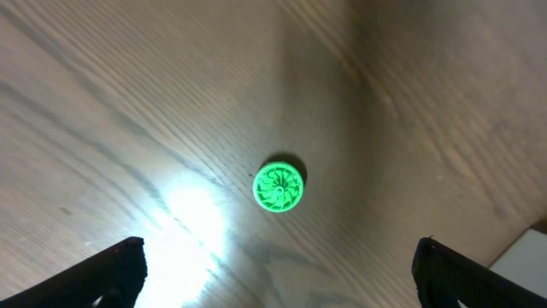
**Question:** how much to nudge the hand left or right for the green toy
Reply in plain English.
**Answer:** The side offset from the fingertips to the green toy works out to 3 mm right.

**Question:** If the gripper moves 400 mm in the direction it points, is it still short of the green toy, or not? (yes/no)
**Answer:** no

